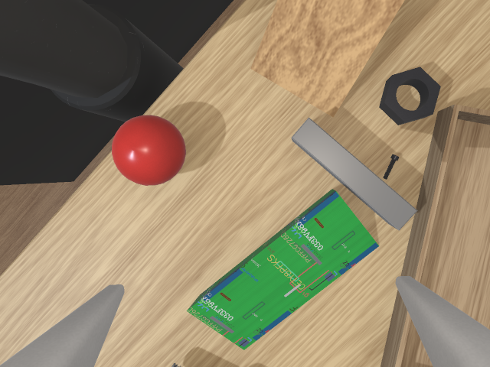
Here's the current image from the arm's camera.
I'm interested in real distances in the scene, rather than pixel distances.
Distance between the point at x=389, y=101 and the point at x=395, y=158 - 48 millimetres
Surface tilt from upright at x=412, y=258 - 0°
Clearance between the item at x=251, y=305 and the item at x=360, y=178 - 9 millimetres
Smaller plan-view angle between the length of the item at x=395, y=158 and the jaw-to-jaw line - 64°
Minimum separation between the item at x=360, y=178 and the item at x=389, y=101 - 47 millimetres
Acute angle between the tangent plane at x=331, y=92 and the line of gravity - 56°
